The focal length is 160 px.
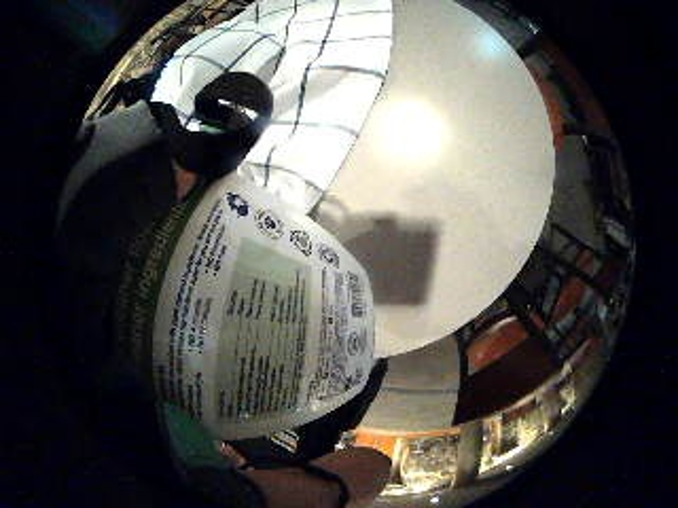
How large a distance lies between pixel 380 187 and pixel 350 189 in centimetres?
2.5

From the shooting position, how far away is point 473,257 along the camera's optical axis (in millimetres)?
127

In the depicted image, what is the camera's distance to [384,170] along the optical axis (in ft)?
0.403

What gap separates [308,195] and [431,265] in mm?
132

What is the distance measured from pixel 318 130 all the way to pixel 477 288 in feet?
0.720

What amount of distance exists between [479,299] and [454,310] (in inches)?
1.28

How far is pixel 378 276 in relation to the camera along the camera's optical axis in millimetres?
158

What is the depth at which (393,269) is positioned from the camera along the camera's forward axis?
15.2 cm

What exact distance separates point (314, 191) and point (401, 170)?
0.250 ft

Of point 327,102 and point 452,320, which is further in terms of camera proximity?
point 452,320

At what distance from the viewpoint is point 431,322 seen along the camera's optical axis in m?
0.165

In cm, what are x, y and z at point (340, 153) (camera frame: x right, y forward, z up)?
(-0.3, 12.0, 7.5)

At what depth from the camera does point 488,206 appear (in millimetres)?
109

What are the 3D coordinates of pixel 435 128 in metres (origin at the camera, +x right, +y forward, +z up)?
(0.075, 0.100, 0.096)

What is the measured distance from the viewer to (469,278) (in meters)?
0.134

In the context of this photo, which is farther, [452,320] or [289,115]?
[452,320]

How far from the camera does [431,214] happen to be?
12.6 centimetres

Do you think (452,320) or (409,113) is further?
(452,320)

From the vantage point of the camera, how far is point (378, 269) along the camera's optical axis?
0.156 m

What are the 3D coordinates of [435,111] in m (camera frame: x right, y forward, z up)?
(0.076, 0.094, 0.111)

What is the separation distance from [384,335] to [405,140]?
0.711ft
